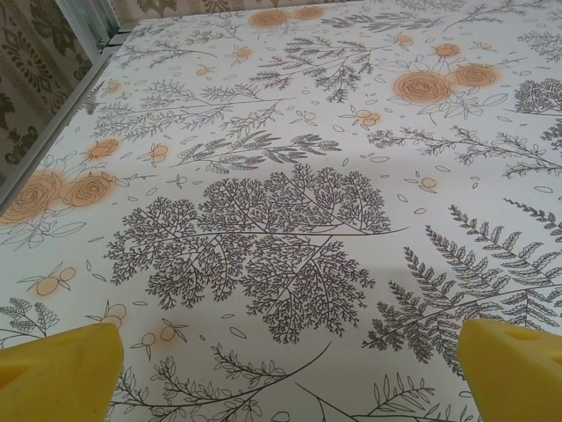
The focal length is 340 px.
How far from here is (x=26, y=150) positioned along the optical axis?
13.02 inches

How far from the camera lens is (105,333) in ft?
0.286

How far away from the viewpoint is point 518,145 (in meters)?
0.204

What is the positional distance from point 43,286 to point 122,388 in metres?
0.078

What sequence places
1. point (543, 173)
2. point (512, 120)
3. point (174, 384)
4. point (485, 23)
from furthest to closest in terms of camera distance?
1. point (485, 23)
2. point (512, 120)
3. point (543, 173)
4. point (174, 384)

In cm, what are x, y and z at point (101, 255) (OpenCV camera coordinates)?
(-10.2, 2.4, 19.0)

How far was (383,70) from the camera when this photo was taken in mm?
267

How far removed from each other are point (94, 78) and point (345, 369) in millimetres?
333

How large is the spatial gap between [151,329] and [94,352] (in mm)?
83

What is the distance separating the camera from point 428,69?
0.855 feet

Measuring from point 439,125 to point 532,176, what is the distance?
6.2 centimetres

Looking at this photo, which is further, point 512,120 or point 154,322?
point 512,120

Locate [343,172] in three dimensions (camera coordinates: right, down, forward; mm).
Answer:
(36, -23, 206)

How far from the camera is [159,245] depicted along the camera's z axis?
0.620 feet

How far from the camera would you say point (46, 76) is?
35.8cm

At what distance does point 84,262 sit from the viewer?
0.617 feet

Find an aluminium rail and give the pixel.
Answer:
(61, 114)

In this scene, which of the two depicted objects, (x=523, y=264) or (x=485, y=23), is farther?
(x=485, y=23)
